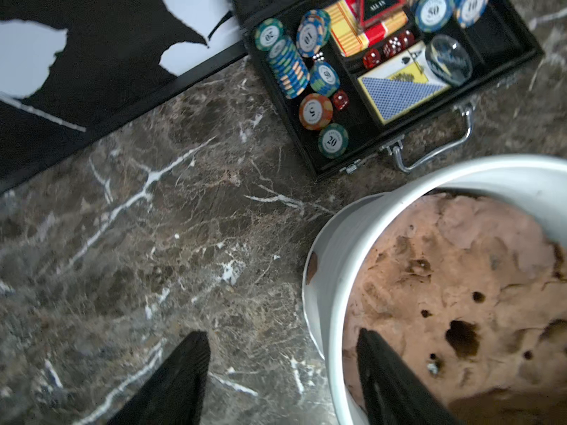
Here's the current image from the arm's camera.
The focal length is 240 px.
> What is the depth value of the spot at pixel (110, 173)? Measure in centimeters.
In camera coordinates, the spot at pixel (110, 173) has a depth of 33.5 cm.
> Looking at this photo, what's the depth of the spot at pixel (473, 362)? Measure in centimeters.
The z-distance from the camera to the spot at pixel (473, 362) is 17.1 cm.
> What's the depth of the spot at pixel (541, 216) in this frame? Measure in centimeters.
The camera is separated from the spot at pixel (541, 216) by 16.2 cm.
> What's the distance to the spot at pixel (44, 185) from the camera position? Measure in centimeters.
From where the picture was taken, the spot at pixel (44, 185) is about 34.2 cm away.
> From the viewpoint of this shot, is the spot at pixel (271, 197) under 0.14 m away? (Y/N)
N
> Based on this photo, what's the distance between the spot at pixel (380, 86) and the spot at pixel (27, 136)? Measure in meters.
The distance from the spot at pixel (380, 86) to the spot at pixel (27, 136) is 0.468 m.
